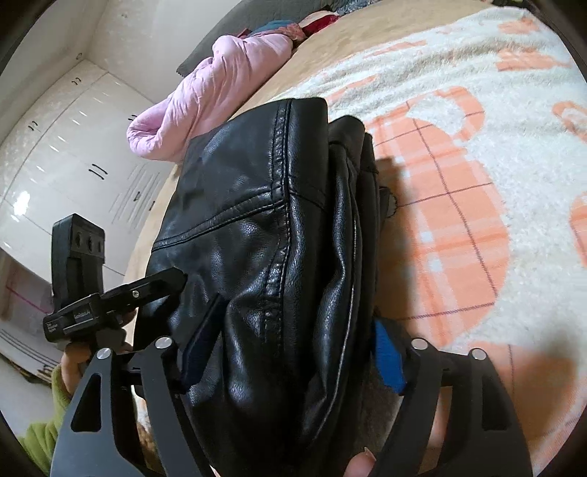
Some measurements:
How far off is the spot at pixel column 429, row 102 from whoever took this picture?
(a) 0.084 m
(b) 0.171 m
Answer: b
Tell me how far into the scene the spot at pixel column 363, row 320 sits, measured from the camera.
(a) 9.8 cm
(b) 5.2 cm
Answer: a
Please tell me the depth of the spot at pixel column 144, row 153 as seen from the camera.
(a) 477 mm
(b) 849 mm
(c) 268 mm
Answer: b
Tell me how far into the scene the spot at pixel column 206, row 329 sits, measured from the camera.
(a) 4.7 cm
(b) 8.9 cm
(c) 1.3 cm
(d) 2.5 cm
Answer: b
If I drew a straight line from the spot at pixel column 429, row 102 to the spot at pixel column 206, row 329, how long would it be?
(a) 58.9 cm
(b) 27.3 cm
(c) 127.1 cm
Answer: b
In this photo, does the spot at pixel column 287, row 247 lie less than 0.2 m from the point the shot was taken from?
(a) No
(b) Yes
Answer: b
